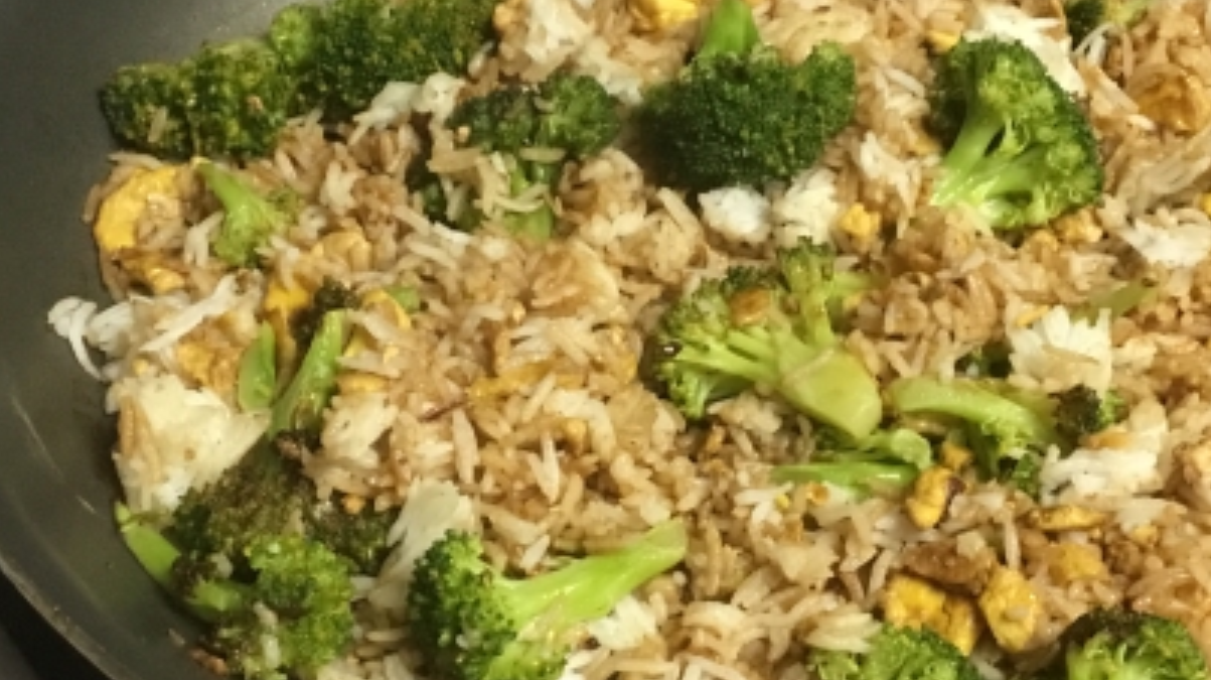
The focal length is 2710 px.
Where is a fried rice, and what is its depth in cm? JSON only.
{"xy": [946, 288], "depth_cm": 48.4}
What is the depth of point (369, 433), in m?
0.465
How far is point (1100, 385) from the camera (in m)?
0.469
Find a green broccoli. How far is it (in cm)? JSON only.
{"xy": [520, 615], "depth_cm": 44.6}
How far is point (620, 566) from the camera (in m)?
0.460
